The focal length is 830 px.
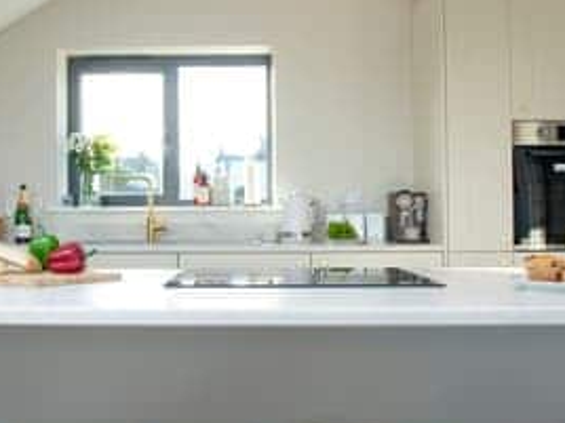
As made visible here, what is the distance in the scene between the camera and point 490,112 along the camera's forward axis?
375cm

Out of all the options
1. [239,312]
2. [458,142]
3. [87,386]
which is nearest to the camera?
[239,312]

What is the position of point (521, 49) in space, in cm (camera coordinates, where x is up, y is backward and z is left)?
(71, -374, -104)

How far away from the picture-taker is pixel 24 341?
5.32ft

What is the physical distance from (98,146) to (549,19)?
7.34 feet

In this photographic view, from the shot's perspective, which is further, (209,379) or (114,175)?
(114,175)

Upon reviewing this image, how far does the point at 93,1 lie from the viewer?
166 inches

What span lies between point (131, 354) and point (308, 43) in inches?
115

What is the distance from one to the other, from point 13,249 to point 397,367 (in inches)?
35.5

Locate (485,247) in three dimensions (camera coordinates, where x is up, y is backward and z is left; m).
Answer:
(-0.16, -3.71, -0.88)

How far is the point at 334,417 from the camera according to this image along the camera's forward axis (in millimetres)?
1641

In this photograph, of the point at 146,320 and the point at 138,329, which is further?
the point at 138,329

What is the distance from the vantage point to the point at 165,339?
5.37 feet

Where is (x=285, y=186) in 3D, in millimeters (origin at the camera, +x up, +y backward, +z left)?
(129, -4281, -10)

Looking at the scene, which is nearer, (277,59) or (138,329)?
(138,329)

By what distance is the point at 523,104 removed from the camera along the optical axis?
12.3 ft

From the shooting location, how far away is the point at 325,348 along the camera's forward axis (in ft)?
5.42

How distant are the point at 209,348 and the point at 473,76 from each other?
8.12 ft

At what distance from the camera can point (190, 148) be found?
4393mm

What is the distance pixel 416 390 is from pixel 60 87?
3.11 metres

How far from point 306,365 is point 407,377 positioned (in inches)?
7.9

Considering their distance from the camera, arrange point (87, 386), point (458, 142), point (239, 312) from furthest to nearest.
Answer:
point (458, 142)
point (87, 386)
point (239, 312)

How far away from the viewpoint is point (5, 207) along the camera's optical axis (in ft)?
13.8
